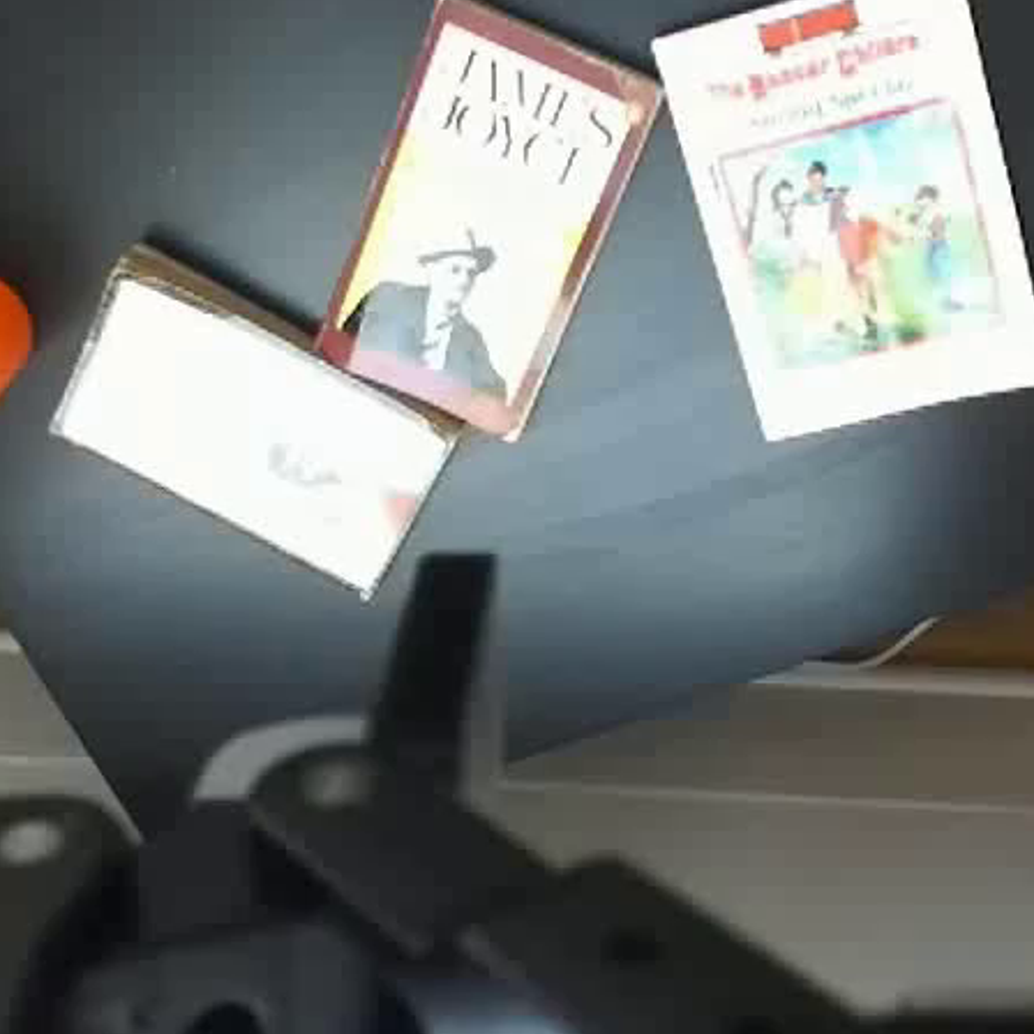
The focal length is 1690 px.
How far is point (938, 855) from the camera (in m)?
1.138
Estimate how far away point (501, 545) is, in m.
0.845
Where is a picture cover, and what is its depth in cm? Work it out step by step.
Position in the image: (829, 88)
Edge pixels: (707, 242), (1005, 168)
Apparent span = sqrt((1005 - 707)**2 + (242 - 168)**2) = 307 px
True span ~ 13.5 cm
Distance from the camera = focal length * true span / apparent span = 1690 * 13.5 / 307 = 74.3 cm
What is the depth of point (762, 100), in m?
0.739
